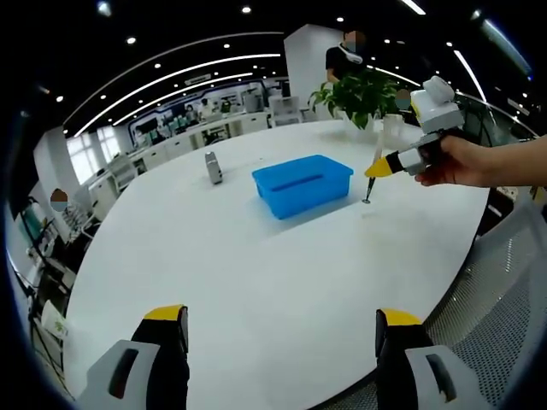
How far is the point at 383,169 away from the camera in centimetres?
22.2

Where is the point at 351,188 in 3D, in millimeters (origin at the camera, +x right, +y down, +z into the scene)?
(146, -71, 361)

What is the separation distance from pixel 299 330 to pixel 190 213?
33.1 centimetres

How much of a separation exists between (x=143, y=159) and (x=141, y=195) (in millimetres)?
2184

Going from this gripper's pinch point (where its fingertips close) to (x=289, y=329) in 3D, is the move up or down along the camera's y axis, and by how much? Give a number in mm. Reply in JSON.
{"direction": "down", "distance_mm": 53}

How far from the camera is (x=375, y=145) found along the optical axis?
23.45 inches

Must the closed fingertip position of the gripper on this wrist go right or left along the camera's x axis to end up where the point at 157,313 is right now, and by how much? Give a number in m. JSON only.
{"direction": "left", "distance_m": 0.075}

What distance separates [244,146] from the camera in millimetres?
748

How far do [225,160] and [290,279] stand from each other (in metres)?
0.563

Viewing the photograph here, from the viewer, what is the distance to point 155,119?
349.6cm

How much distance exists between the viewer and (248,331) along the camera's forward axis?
165mm

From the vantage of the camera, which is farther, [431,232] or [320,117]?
[320,117]

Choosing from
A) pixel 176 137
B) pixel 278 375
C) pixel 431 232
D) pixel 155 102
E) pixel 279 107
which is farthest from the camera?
pixel 155 102

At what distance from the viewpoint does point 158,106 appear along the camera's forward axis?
11.865 ft

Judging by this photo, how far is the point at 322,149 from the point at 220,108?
538.5 centimetres

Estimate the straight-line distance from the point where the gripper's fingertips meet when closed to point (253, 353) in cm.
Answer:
8.7

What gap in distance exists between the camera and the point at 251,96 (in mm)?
2607

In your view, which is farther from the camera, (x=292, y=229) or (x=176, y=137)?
(x=176, y=137)

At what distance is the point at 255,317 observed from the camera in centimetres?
17.9

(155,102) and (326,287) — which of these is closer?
(326,287)

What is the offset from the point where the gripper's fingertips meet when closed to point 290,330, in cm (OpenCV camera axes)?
(0.4, 5.5, 4.7)

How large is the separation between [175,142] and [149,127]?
313.6cm

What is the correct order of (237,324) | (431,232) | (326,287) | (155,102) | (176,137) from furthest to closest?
(155,102) > (176,137) > (431,232) > (326,287) > (237,324)

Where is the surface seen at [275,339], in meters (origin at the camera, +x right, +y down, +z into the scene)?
(-0.008, 0.120, 0.156)

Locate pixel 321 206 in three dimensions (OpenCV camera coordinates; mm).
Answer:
(70, -28, 322)

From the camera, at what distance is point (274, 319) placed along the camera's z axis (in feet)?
0.575

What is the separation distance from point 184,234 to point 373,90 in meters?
0.752
